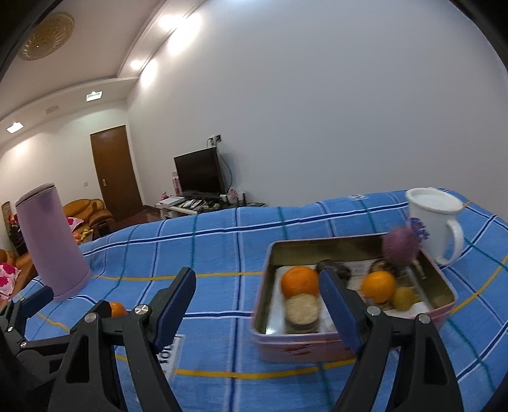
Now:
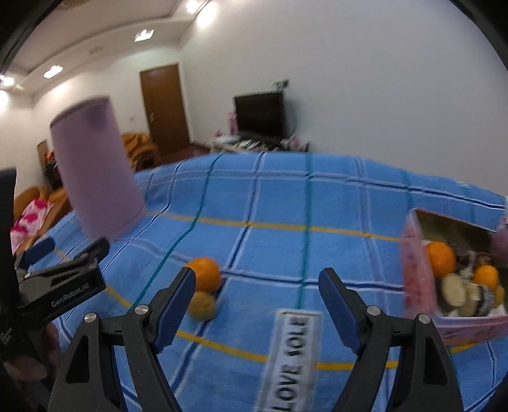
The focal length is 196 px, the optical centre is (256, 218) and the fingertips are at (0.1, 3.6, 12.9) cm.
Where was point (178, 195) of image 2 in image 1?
[109, 260]
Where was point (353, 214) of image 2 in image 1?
[229, 258]
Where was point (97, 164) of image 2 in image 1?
[51, 239]
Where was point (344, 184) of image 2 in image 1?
[221, 235]
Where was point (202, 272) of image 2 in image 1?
[114, 310]
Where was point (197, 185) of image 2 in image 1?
[120, 252]
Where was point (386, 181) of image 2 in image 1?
[259, 223]
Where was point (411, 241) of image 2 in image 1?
[266, 272]
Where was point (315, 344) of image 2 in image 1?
[177, 356]
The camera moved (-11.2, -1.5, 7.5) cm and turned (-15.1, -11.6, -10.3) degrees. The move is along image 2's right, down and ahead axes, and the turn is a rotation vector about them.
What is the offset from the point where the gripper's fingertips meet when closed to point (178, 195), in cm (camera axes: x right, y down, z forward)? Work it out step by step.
Same point in image 1: (109, 260)
Lens distortion: too large to triangulate
Depth by eye ≈ 31.3 cm
Right of the camera ≈ -13.3 cm
Down from the camera ≈ -4.0 cm
From the fingertips = (right, down, depth) − fingertips = (-13.3, -4.0, 31.3) − (0.1, 3.6, 12.9) = (-13.4, -7.6, 18.4) cm
If I closed now, would that point be between the fingertips? no
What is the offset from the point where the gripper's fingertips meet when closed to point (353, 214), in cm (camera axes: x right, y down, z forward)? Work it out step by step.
Same point in image 1: (229, 258)
Lens distortion: too large to triangulate
Depth by eye ≈ 23.6 cm
Right of the camera ≈ 12.9 cm
Down from the camera ≈ -0.6 cm
From the fingertips = (right, down, depth) − fingertips = (12.9, -0.6, 23.6) − (0.1, 3.6, 12.9) = (12.8, -4.2, 10.7) cm
If I closed now, would that point be between the fingertips? no
